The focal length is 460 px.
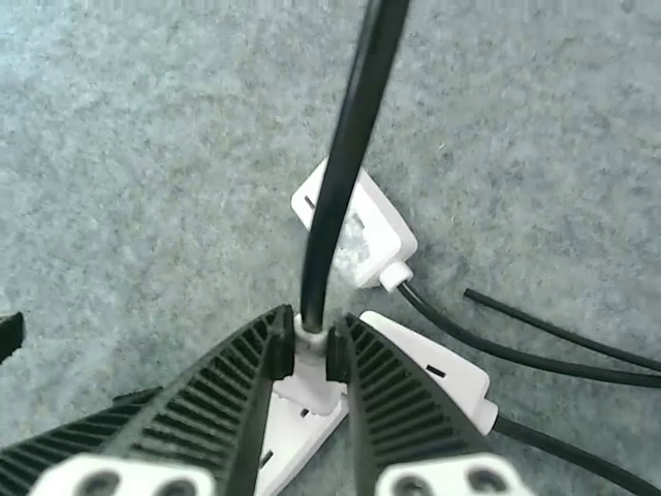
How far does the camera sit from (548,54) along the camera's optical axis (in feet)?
0.731

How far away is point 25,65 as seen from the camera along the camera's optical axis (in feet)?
0.876

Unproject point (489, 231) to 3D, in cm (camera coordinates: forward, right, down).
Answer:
(19.4, 6.2, -0.7)

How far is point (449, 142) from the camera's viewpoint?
212 mm

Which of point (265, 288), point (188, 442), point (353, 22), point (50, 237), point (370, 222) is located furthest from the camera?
point (353, 22)

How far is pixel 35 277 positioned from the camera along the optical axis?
21.5 centimetres

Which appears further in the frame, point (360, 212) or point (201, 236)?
point (201, 236)

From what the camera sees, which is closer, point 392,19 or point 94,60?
point 392,19

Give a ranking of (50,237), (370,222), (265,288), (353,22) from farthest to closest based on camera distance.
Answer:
1. (353,22)
2. (50,237)
3. (265,288)
4. (370,222)

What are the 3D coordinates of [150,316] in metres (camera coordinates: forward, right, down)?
(0.200, -0.081, 0.029)

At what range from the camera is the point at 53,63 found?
265 millimetres

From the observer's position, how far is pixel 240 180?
21.9 cm

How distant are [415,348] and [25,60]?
0.904ft

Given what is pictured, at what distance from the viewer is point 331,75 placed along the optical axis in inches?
9.27

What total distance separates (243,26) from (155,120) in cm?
7.2

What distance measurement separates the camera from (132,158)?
0.231m

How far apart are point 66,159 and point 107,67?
59 millimetres

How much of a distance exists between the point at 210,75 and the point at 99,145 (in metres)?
0.066

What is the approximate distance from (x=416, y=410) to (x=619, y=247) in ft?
0.447

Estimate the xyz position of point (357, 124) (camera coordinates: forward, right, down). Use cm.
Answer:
(9.3, 0.4, -2.5)

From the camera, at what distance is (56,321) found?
20.6cm

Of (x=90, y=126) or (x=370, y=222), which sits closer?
(x=370, y=222)

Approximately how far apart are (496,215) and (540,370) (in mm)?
64
